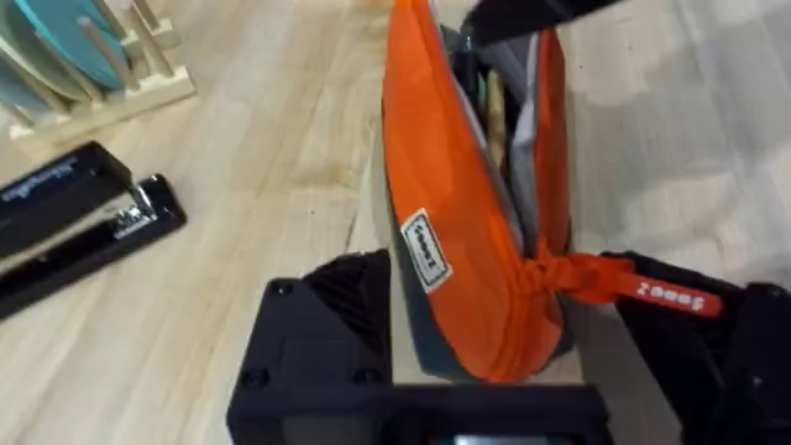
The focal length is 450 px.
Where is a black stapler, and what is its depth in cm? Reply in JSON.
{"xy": [62, 192], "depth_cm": 22.6}
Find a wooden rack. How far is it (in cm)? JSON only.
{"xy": [155, 88], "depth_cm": 32.8}
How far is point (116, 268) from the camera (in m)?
0.270
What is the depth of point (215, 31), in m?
0.385
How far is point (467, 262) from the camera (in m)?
0.184
